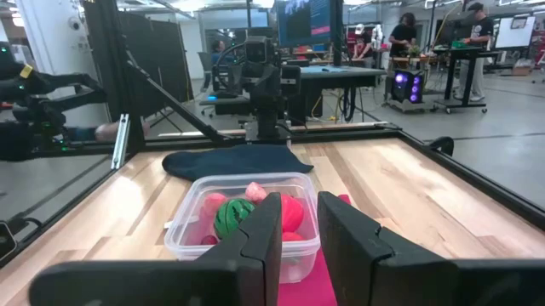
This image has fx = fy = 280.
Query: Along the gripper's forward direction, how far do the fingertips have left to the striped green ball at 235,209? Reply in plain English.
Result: In the gripper's forward direction, the gap from the tips to the striped green ball at 235,209 measures 0.204 meters.
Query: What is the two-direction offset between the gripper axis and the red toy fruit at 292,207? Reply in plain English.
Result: The in-plane displacement from the gripper axis to the red toy fruit at 292,207 amounts to 0.015 meters right and 0.138 meters down.
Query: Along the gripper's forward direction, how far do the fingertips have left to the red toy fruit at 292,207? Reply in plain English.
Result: In the gripper's forward direction, the gap from the tips to the red toy fruit at 292,207 measures 0.220 meters.
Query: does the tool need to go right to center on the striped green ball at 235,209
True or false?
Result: false
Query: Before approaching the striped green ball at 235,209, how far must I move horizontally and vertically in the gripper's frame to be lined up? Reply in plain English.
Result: To line the gripper up with the striped green ball at 235,209 in its own frame, it should move 0.057 meters left and 0.131 meters down.
